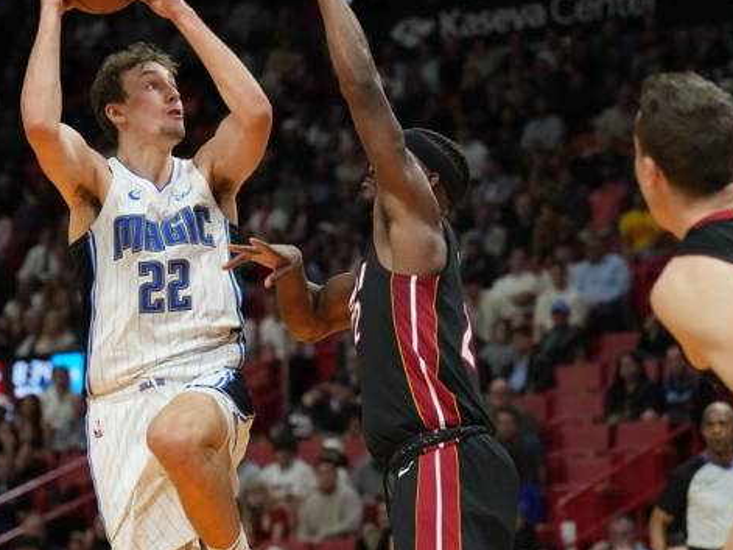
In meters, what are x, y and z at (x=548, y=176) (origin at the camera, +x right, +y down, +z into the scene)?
(1.94, -1.05, 17.38)

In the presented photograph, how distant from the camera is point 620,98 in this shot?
1795 cm

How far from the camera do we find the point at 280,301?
591 cm

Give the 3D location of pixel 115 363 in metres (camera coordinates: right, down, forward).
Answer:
(-0.90, 0.32, 5.90)

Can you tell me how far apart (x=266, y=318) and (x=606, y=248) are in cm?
400

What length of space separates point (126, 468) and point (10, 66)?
21.1m

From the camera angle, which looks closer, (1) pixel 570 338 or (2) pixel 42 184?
(1) pixel 570 338

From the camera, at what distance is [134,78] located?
6.26 meters

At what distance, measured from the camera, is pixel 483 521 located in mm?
4868

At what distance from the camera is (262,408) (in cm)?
1749

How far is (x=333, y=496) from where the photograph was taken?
13.9 metres

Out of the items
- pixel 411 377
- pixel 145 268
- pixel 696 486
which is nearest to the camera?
pixel 411 377

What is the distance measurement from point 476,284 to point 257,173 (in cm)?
541

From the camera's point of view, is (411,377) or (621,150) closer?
(411,377)

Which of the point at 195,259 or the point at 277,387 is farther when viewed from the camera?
the point at 277,387

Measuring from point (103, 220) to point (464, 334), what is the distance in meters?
1.57

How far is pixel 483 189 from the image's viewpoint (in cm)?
1762

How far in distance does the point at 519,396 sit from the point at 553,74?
17.8 feet

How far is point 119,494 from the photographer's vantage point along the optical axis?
19.0ft

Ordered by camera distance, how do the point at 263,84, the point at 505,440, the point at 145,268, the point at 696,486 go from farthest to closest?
the point at 263,84, the point at 505,440, the point at 696,486, the point at 145,268

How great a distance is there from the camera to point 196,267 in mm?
5955

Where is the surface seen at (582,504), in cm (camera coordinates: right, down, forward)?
(179, 189, 1340)

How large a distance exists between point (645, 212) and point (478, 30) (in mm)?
5369
